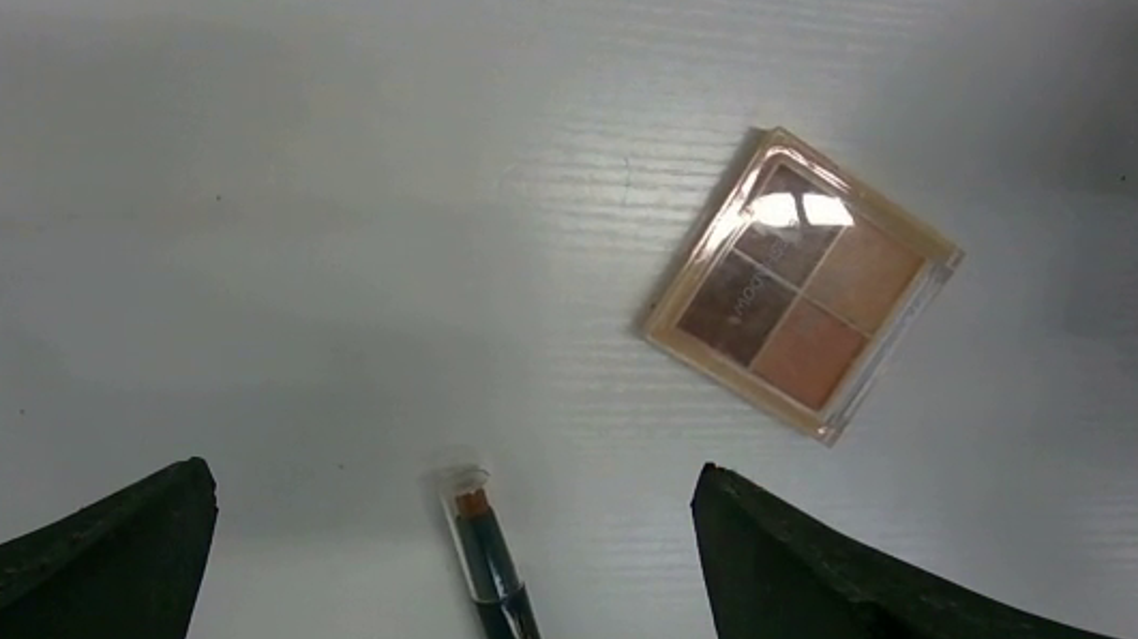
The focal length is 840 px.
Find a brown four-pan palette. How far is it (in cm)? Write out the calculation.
Location: (804, 279)
Endpoints: (735, 388), (869, 187)
Size in pixels = sqrt((869 - 735)^2 + (388 - 187)^2) = 242 px
True size: about 6.8 cm
Distance = focal length * true size / size in pixels = 840 * 6.8 / 242 = 23.6 cm
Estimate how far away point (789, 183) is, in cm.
23.5
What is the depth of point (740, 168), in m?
0.236
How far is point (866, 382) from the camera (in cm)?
25.1
